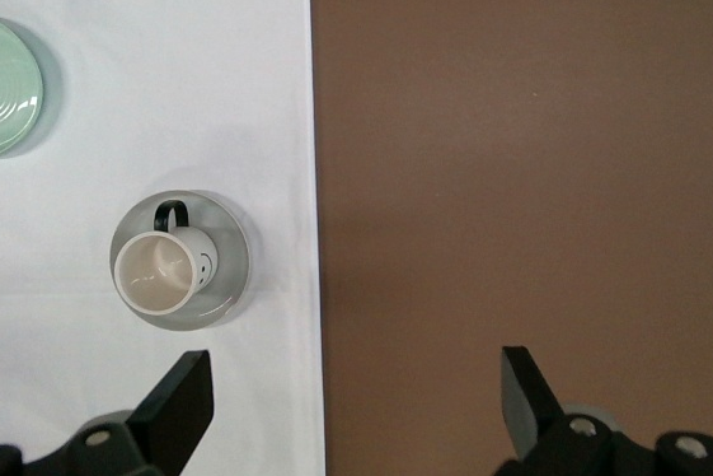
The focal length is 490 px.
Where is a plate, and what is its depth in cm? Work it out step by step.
Location: (12, 89)
Opposite edges: (11, 32), (11, 147)
Span in pixels = 147 - 32 = 115 px
Physical span ~ 14.8 cm
Depth = focal length * physical span / span in pixels = 490 * 14.8 / 115 = 63.1 cm
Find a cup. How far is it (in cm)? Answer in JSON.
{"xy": [164, 265], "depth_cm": 59.7}
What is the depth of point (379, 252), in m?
0.642
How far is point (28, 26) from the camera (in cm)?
64.8
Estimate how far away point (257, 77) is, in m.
0.639
